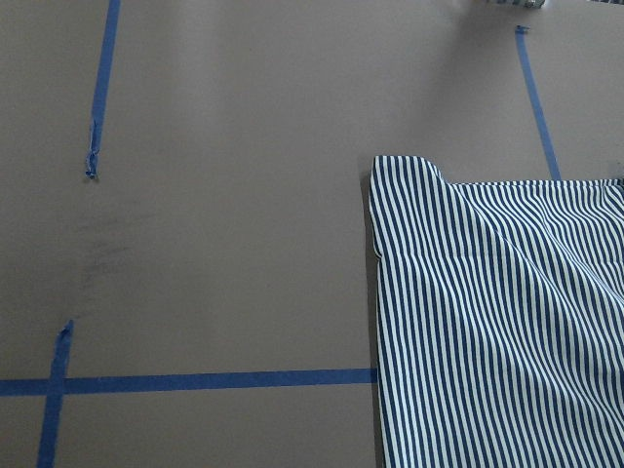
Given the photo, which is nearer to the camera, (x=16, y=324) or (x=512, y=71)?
(x=16, y=324)

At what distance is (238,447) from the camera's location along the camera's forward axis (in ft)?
0.957

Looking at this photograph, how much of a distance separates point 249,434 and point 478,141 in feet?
1.022

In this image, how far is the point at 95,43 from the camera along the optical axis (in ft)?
1.270

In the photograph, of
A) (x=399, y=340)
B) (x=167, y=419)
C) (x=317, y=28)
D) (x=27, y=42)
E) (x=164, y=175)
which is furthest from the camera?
(x=317, y=28)

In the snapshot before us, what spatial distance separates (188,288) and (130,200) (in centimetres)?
8.2

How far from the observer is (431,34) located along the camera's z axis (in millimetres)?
452

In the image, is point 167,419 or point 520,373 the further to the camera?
point 520,373

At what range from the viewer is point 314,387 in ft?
1.024

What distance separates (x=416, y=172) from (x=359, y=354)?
0.160m

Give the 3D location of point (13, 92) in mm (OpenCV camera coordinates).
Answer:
(-238, -115, 358)

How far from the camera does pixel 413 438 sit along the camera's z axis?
0.308 meters

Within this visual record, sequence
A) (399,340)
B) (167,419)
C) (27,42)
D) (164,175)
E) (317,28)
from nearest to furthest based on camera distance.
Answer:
(167,419)
(399,340)
(164,175)
(27,42)
(317,28)

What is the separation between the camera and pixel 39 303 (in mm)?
305

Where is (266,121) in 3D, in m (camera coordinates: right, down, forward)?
(-0.039, -0.098, 0.385)

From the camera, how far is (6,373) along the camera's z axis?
0.940 feet

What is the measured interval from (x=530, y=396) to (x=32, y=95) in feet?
1.467

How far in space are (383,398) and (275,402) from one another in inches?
2.96

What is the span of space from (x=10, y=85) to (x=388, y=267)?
0.334 meters

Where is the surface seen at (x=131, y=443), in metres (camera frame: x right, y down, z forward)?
(-0.114, 0.129, 0.283)

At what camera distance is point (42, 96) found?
1.185 ft

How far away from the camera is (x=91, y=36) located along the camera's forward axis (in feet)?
1.275

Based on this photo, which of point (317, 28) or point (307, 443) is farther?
point (317, 28)
